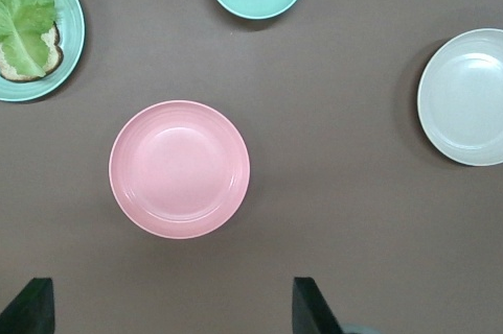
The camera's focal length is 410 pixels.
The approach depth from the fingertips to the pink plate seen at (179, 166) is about 419 mm.
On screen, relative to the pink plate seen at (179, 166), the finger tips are lower.
